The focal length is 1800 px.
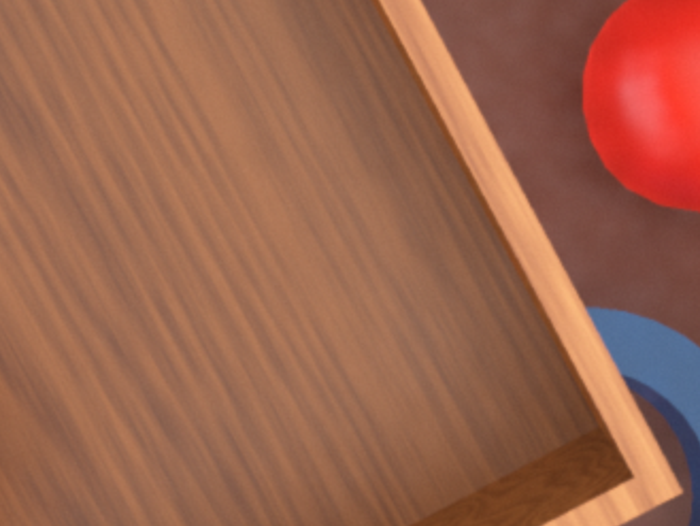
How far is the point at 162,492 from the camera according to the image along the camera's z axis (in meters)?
0.425

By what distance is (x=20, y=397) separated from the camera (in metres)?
0.424

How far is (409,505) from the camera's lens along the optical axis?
0.424m

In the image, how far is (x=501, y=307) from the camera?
0.420 metres

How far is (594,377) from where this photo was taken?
1.181 ft
